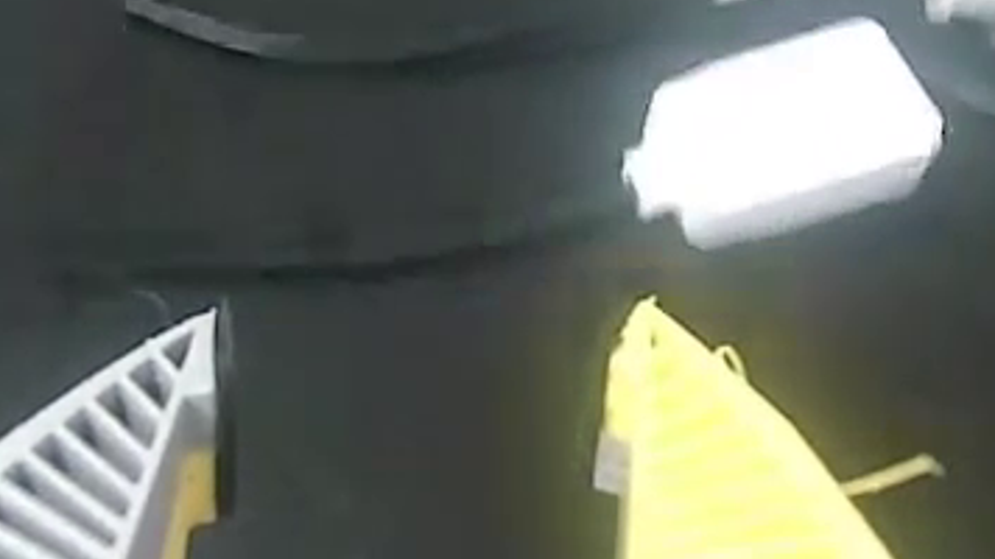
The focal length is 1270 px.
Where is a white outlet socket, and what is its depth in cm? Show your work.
Position in the image: (786, 127)
Opposite edges: (625, 182), (925, 94)
Apparent size = √((925 − 625)² + (182 − 94)²) = 313 px
Physical size ≈ 5.7 cm
Distance = focal length × physical size ÷ apparent size = 1270 × 5.7 ÷ 313 = 23.1 cm
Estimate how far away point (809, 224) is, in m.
0.247
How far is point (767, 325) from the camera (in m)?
0.236
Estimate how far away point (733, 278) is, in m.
0.241
